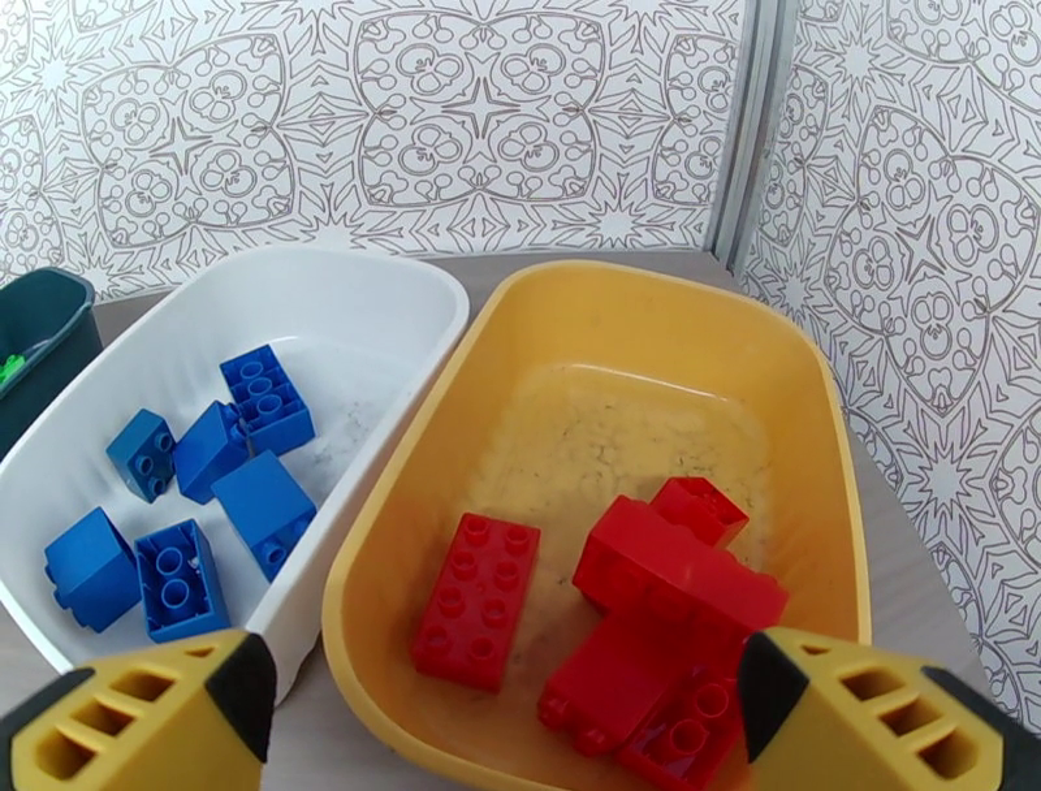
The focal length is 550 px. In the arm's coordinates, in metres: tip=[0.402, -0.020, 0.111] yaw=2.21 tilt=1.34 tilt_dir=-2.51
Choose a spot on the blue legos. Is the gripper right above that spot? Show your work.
Blue legos: at (210, 455)
Where the gripper would land: (516, 767)
Error right in the image ≈ -0.136 m
Error up in the image ≈ 0.111 m
Image right, in the arm's axes = (cos(yaw), sin(yaw)) = (cos(2.21), sin(2.21)) = (-0.597, 0.803)
Image up, in the arm's axes = (-sin(yaw), cos(yaw)) = (-0.803, -0.597)
Move = error right × image right + error up × image up = -0.136 × (-0.597, 0.803) + 0.111 × (-0.803, -0.597) = (-0.008, -0.175) m
New position = tip + move = (0.402, -0.020) + (-0.008, -0.175) = (0.394, -0.195) m
Length of the move = √((-0.008)² + (-0.175)²) = 0.175 m
Lined up (within 0.02 m)? 0.175 ≥ 0.02, so no
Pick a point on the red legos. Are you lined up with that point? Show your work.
Red legos: at (652, 573)
Where the gripper would land: (516, 767)
Error right in the image ≈ 0.039 m
Error up in the image ≈ 0.046 m
Image right, in the arm's axes = (cos(yaw), sin(yaw)) = (cos(2.21), sin(2.21)) = (-0.597, 0.803)
Image up, in the arm's axes = (-sin(yaw), cos(yaw)) = (-0.803, -0.597)
Move = error right × image right + error up × image up = 0.039 × (-0.597, 0.803) + 0.046 × (-0.803, -0.597) = (-0.060, 0.004) m
New position = tip + move = (0.402, -0.020) + (-0.060, 0.004) = (0.342, -0.016) m
Length of the move = √((-0.060)² + 0.004²) = 0.060 m
Lined up (within 0.02 m)? 0.060 ≥ 0.02, so no
